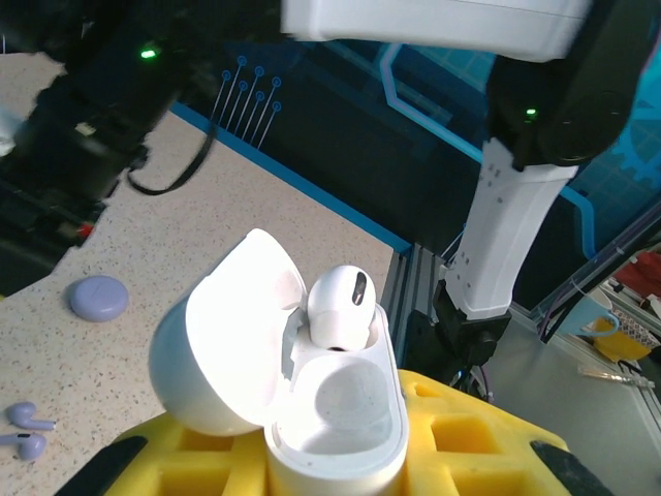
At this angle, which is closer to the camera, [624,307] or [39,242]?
[39,242]

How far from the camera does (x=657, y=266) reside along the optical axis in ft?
3.960

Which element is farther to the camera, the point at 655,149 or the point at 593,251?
the point at 593,251

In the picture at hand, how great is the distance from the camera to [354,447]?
6.0cm

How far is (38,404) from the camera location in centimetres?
31.2

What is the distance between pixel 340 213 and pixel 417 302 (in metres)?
0.228

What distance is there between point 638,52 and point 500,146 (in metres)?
0.104

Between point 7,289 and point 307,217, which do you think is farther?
point 307,217

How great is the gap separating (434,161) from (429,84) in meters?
0.133

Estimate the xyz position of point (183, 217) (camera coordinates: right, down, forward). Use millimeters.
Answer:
(-200, -41, 546)

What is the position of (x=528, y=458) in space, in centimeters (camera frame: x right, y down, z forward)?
(2.9, 3.1, 5.8)

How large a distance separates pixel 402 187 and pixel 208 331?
2.401 feet

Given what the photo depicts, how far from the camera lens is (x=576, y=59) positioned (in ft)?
0.799

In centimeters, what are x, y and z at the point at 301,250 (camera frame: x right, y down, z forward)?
(-4.5, 0.5, 61.5)

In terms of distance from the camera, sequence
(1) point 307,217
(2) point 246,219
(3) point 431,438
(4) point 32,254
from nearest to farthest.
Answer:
(3) point 431,438 < (4) point 32,254 < (2) point 246,219 < (1) point 307,217

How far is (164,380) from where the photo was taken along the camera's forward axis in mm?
56

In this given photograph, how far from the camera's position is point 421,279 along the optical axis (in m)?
0.721

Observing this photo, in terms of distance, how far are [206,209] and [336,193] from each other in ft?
0.986

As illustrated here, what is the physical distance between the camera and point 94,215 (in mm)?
246

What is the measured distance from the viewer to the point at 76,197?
0.236 metres

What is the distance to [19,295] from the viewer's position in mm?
365

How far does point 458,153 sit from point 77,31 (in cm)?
61.8

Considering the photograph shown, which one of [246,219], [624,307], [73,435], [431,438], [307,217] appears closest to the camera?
[431,438]
